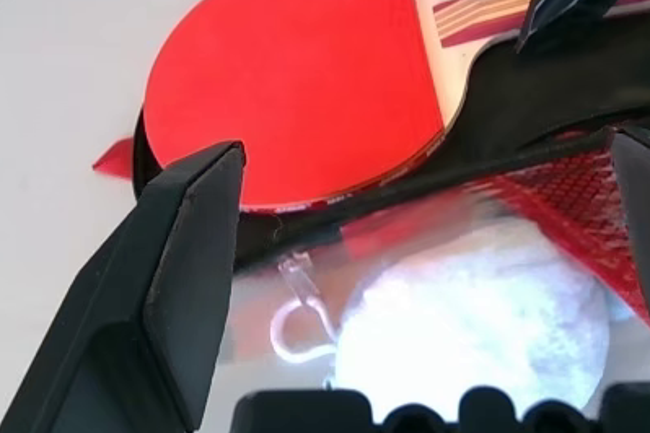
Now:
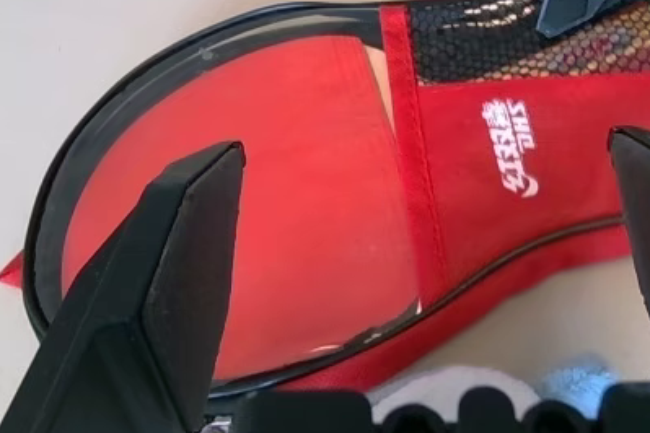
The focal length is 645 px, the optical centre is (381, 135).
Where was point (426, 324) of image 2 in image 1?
moved
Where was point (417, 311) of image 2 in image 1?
moved
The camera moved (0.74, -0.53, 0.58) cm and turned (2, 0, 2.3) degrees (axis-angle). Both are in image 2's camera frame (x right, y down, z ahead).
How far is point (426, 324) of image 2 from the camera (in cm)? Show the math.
In image 1: it moved, so can't triangulate
Depth ≈ 21.7 cm
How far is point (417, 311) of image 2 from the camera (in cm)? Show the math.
In image 1: it moved, so can't triangulate
Depth ≈ 21.9 cm
